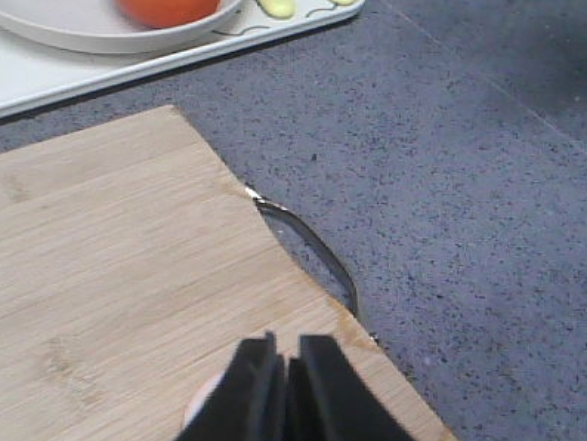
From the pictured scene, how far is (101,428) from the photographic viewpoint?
0.271 metres

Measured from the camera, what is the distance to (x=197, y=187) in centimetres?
36.0

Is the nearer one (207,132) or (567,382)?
(567,382)

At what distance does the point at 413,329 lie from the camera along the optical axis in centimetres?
34.0

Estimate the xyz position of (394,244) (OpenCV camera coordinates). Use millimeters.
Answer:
(52, 13, 374)

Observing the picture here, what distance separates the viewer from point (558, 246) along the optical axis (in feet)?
1.281

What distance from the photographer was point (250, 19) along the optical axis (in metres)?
0.491

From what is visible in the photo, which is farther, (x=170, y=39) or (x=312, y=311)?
(x=170, y=39)

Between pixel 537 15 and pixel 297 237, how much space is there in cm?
31.1

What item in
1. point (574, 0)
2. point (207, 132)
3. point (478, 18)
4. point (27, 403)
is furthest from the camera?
point (574, 0)

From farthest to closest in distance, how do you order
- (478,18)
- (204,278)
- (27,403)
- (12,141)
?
(478,18)
(12,141)
(204,278)
(27,403)

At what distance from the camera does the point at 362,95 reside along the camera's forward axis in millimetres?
457

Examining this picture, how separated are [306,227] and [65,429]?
0.502ft

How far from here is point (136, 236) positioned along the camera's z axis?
0.333 meters

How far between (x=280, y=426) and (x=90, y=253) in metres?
0.230

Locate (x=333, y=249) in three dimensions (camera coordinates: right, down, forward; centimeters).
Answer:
(2.0, 1.5, 36.6)

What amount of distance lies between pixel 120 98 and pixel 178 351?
18.4cm

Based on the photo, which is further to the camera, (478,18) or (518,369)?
(478,18)

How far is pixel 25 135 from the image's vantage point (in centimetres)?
38.9

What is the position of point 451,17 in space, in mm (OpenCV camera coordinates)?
(117, -150, 537)

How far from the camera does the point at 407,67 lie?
0.485 meters

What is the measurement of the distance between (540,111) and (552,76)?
0.045 metres
